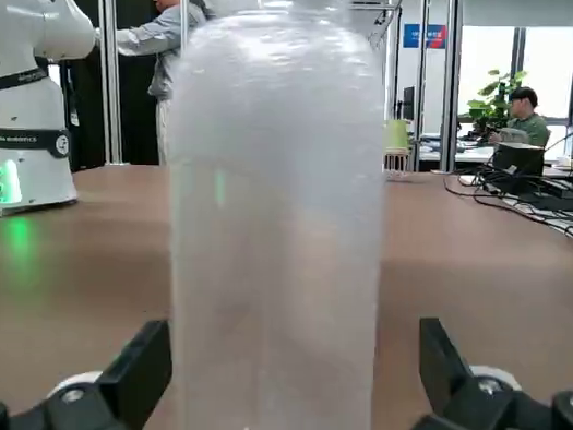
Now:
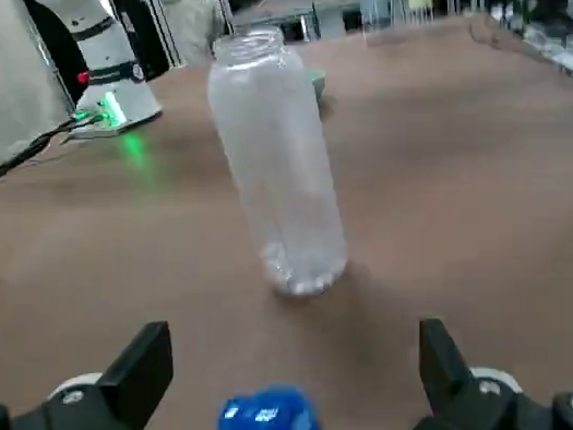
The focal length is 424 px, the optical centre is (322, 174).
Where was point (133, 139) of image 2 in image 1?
[24, 225]
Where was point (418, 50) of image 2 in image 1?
[393, 193]
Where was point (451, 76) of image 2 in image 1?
[441, 222]
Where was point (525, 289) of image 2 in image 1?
out of view
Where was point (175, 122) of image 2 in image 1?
[91, 217]
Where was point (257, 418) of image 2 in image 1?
out of view
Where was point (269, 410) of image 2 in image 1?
out of view
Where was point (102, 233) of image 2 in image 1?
out of view
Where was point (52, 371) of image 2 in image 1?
out of view
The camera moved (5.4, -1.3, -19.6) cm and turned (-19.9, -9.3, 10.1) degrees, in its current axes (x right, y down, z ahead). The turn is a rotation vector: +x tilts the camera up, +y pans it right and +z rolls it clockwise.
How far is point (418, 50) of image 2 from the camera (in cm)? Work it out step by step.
Same point in image 1: (393, 193)
Lens distortion: small
Corrected for the turn = (393, 193) rotated by (19.9, 9.3, -10.1) degrees = (461, 19)
Shift in x = 461 - 418 = 43 px
Pixels from centre = 461 - 322 = 139 px
Depth = (focal length · move right - pixels from centre · move ahead) / shift = (424 · 5.4 - 139 · (-19.6)) / 43 = (2289.6 - (-2724.4)) / 43 = 5014 / 43 = 116.6 cm
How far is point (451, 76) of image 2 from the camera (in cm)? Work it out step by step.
Same point in image 1: (441, 222)
Lens distortion: small
Corrected for the turn = (441, 222) rotated by (19.9, 9.3, -10.1) degrees = (519, 41)
Shift in x = 519 - 451 = 68 px
Pixels from centre = 519 - 322 = 197 px
Depth = (focal length · move right - pixels from centre · move ahead) / shift = (424 · 5.4 - 197 · (-19.6)) / 68 = (2289.6 - (-3861.2)) / 68 = 6150.8 / 68 = 90.5 cm
